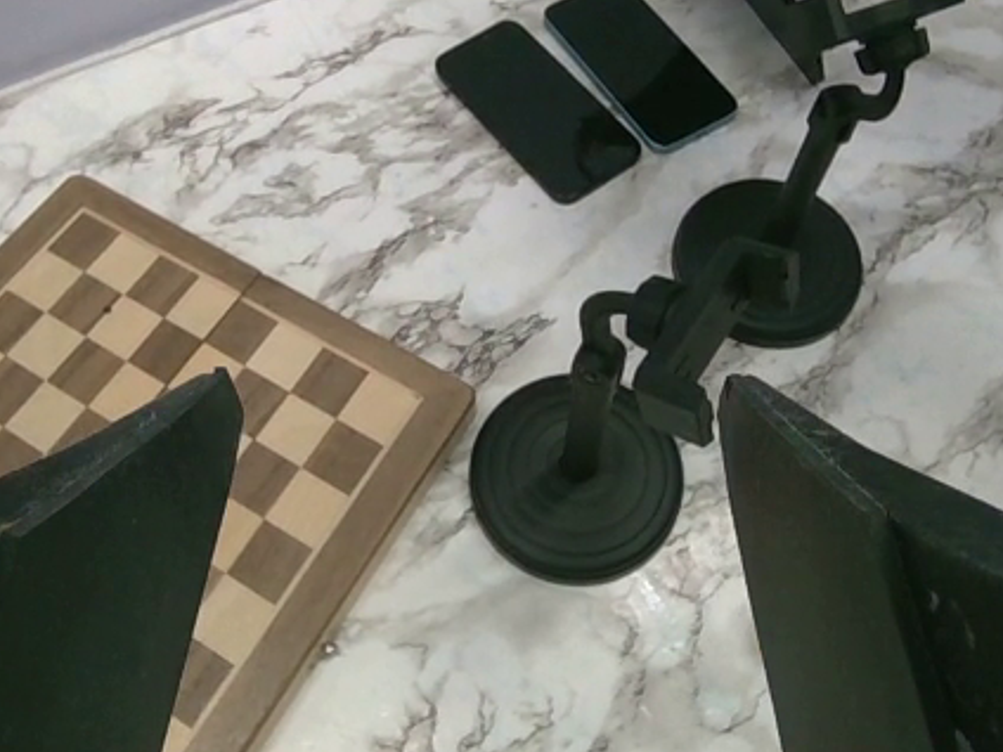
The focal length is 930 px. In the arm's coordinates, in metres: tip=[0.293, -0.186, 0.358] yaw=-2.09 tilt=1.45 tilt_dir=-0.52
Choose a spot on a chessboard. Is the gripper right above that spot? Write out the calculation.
Chessboard: pixel (102, 306)
Where the gripper would land: (497, 714)
Error right in the image ≈ -0.221 m
Error up in the image ≈ 0.205 m
Image right, in the arm's axes = (cos(yaw), sin(yaw)) = (cos(-2.09), sin(-2.09)) = (-0.496, -0.868)
Image up, in the arm's axes = (-sin(yaw), cos(yaw)) = (0.868, -0.496)
Move = error right × image right + error up × image up = -0.221 × (-0.496, -0.868) + 0.205 × (0.868, -0.496) = (0.288, 0.090) m
Goal = tip + move = (0.293, -0.186) + (0.288, 0.090) = (0.581, -0.096) m
Length of the move = √(0.288² + 0.090²) = 0.302 m
Lined up (within 0.02 m)? 0.302 ≥ 0.02, so no
